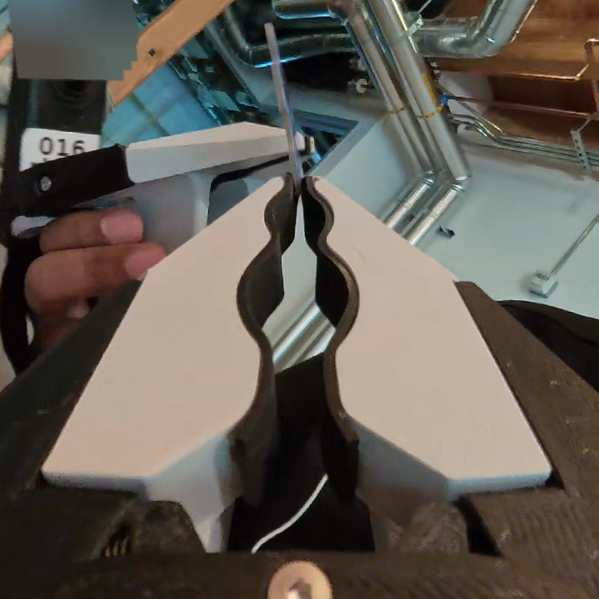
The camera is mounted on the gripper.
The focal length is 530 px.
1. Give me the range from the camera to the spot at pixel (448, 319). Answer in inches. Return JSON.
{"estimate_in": 3.5}
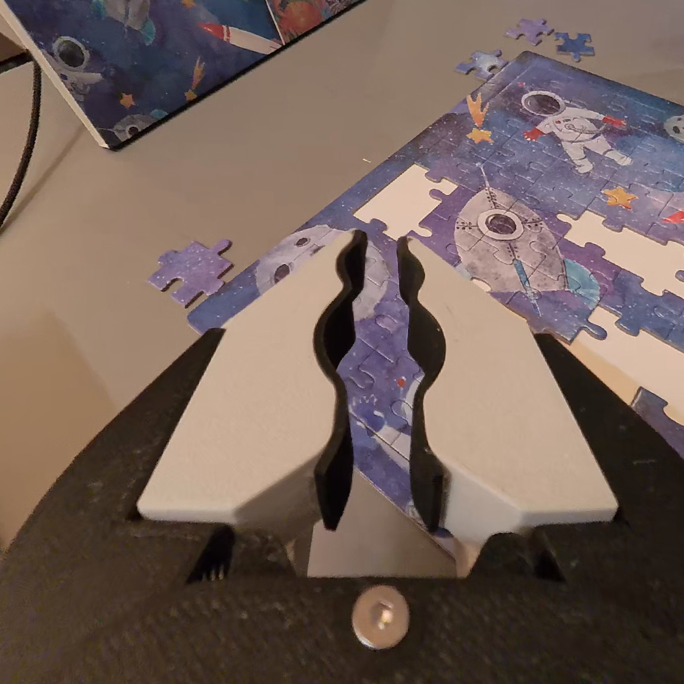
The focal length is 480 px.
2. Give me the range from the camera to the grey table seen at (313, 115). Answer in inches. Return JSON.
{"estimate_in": 11.6}
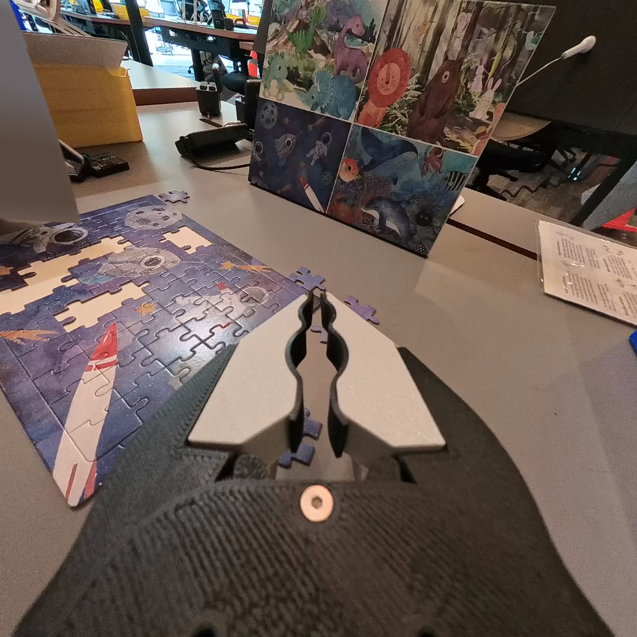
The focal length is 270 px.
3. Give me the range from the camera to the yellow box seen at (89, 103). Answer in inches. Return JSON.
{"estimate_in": 16.6}
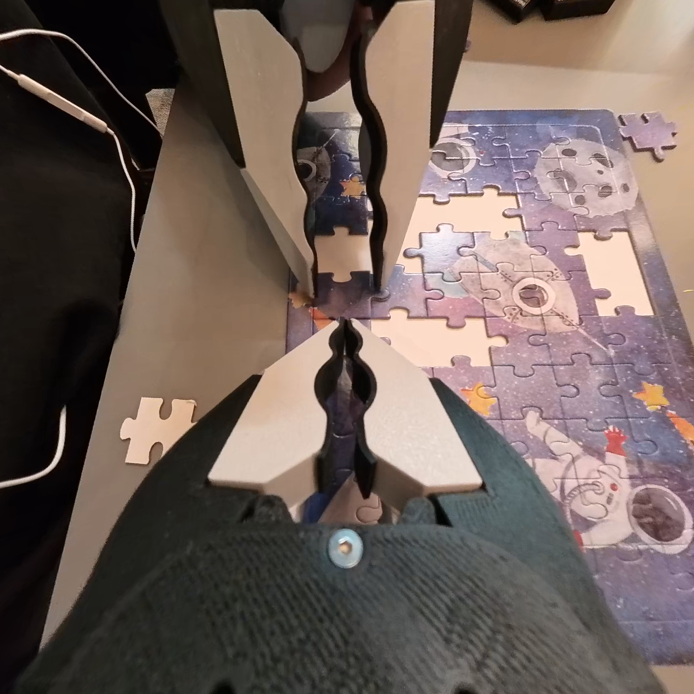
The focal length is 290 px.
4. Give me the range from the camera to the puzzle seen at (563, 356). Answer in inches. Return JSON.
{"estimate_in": 6.0}
